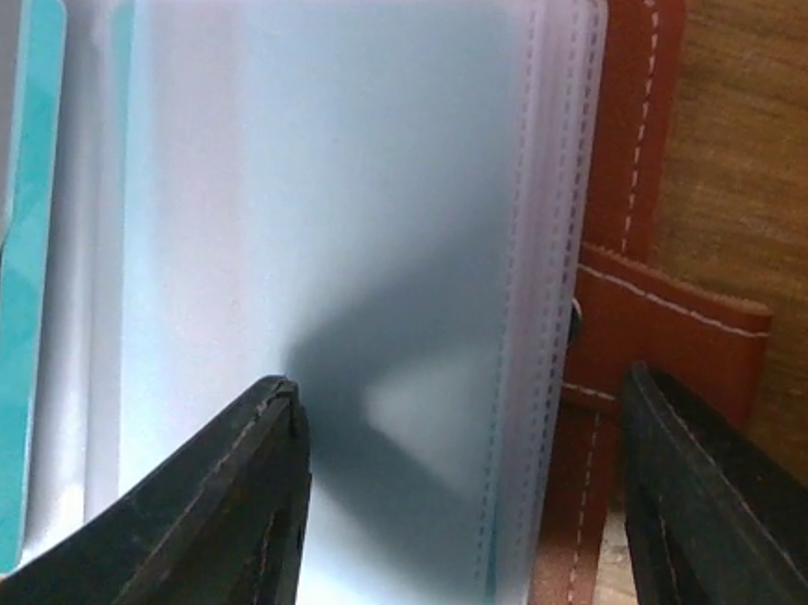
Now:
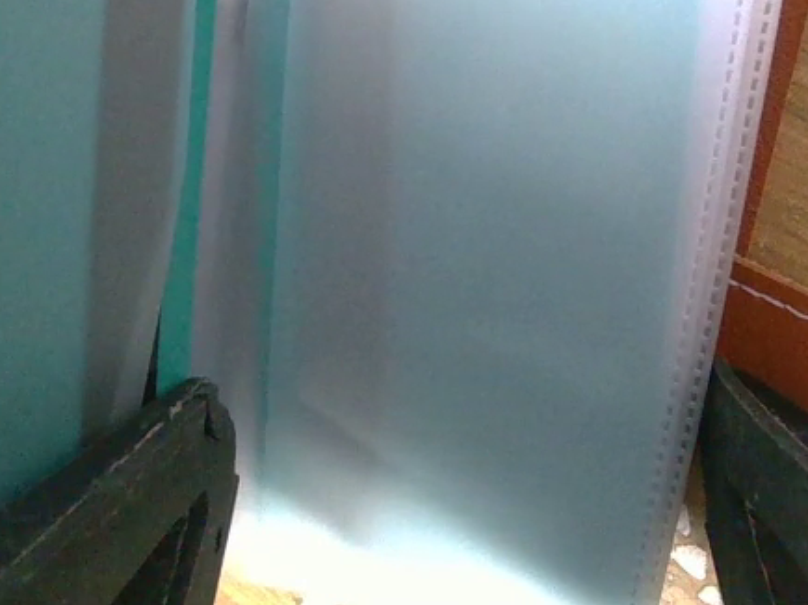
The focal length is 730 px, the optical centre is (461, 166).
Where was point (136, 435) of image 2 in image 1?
on the gripper
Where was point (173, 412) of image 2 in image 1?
on the gripper
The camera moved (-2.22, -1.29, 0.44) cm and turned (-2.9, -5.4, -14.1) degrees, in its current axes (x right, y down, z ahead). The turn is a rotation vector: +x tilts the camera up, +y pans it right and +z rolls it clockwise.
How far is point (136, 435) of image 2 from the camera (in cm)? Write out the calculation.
Same point in image 1: it moves with the camera, so can't triangulate
Depth ≈ 7.6 cm
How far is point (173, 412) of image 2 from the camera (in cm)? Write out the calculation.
Same point in image 1: it moves with the camera, so can't triangulate
Depth ≈ 8.3 cm
